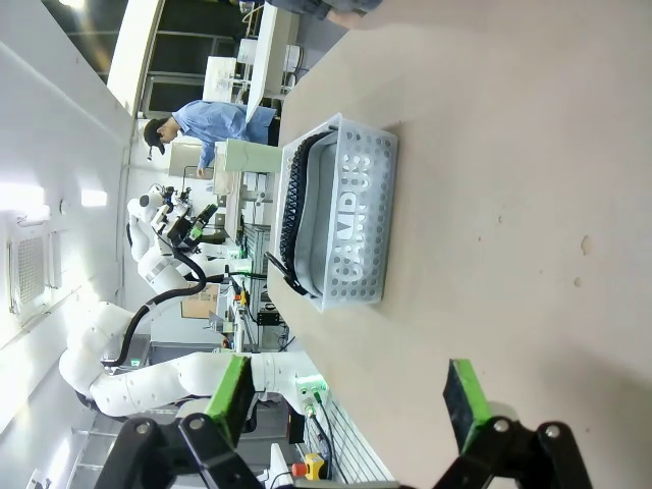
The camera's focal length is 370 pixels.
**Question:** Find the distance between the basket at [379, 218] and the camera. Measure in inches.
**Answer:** Around 16.0 in.

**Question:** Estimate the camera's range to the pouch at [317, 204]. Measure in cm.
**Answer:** Somewhere near 41.4 cm.

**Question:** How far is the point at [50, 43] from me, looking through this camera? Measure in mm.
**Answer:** Around 2226 mm.

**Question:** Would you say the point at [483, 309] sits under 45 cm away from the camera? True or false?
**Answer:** true

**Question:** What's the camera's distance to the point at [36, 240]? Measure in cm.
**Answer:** About 258.1 cm from the camera.

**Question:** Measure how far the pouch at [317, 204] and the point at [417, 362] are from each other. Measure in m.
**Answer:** About 0.207 m.

